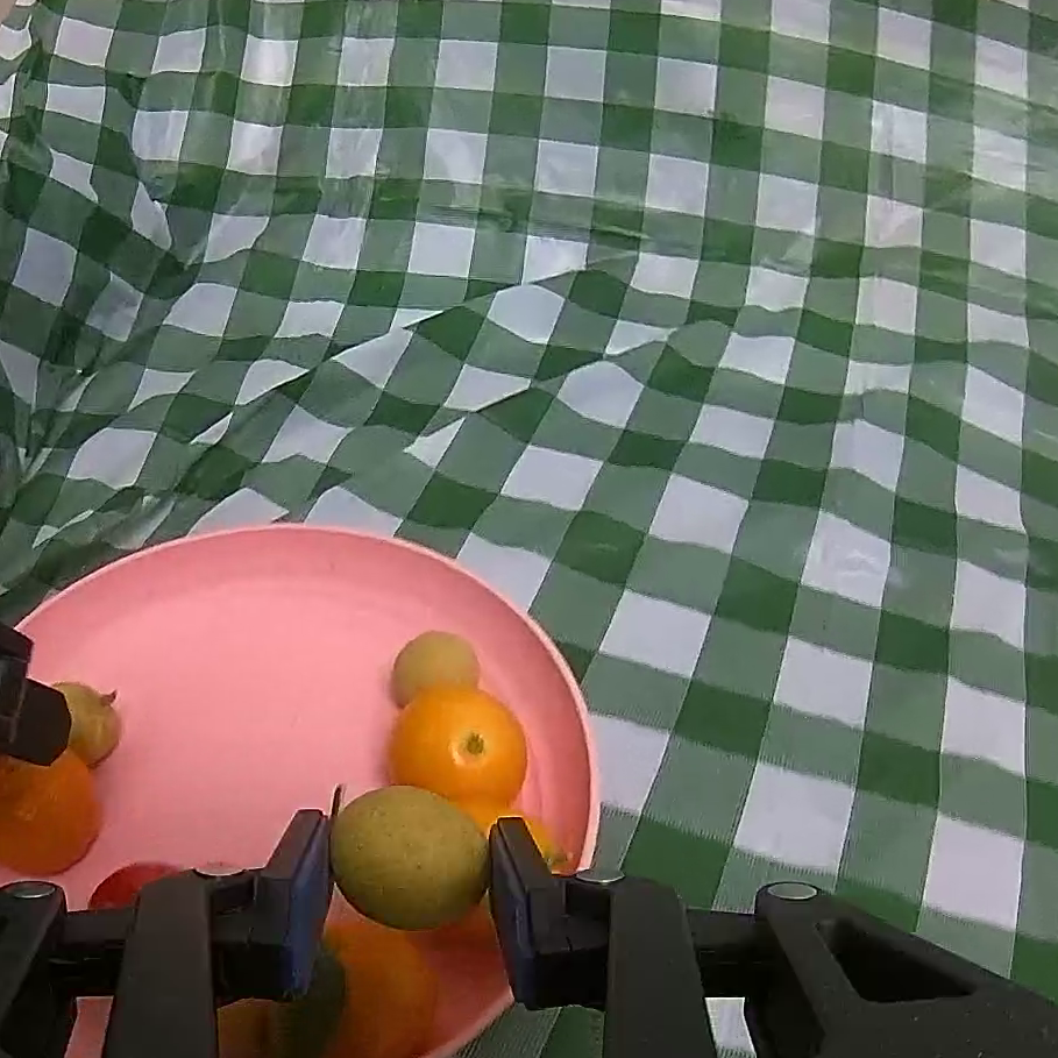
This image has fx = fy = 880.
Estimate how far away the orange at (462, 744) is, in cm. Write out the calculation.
Actual size ≈ 3.6 cm
Opposite edges: (391, 738), (525, 750)
Size in pixels = √((525 - 391)² + (750 - 738)²) = 135 px
Depth = focal length × actual size / size in pixels = 880 × 3.6 / 135 = 23.5 cm
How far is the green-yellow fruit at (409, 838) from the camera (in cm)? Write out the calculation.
Actual size ≈ 2.3 cm
Opposite edges: (409, 787), (409, 929)
Size in pixels = 929 - 787 = 142 px
Depth = focal length × actual size / size in pixels = 880 × 2.3 / 142 = 14.3 cm
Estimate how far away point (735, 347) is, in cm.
38.9
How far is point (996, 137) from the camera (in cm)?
34.5
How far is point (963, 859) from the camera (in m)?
0.22
